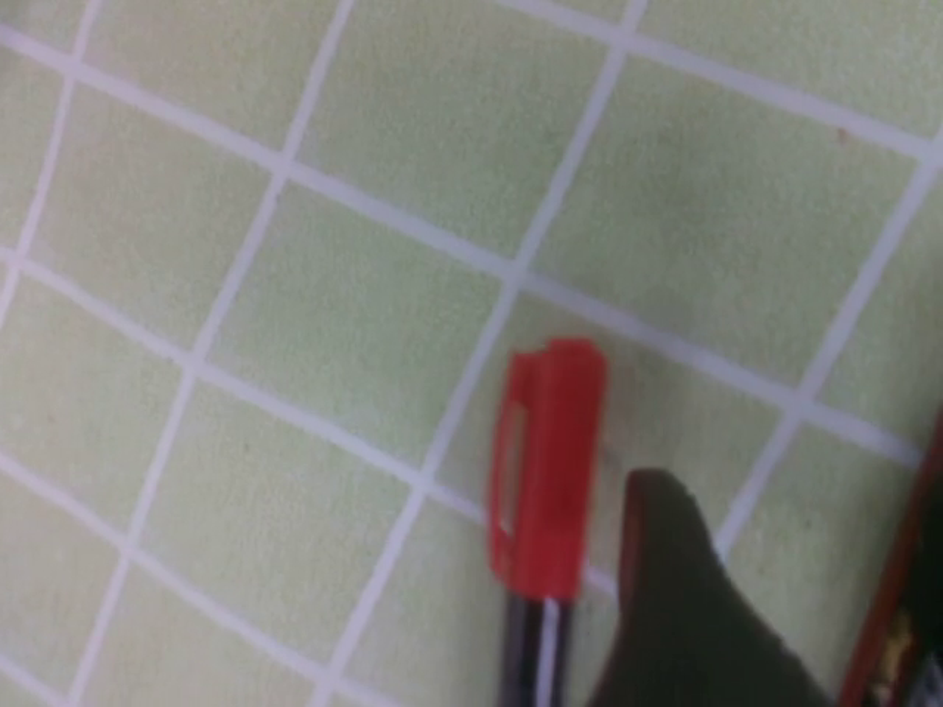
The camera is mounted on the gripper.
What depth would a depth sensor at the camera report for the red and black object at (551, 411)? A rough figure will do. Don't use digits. Fourteen centimetres.
